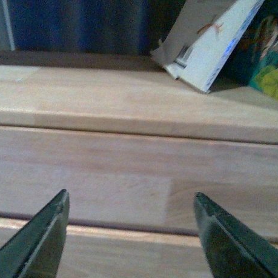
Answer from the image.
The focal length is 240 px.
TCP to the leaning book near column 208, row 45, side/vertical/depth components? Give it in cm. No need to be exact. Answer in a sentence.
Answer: 11 centimeters to the right, 3 centimeters up and 25 centimeters forward to get there.
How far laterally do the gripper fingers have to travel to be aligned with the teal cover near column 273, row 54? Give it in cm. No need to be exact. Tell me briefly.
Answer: Should be 18 centimeters to the right.
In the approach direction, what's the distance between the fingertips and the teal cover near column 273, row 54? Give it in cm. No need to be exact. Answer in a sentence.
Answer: The teal cover near column 273, row 54 is 22 centimeters ahead.
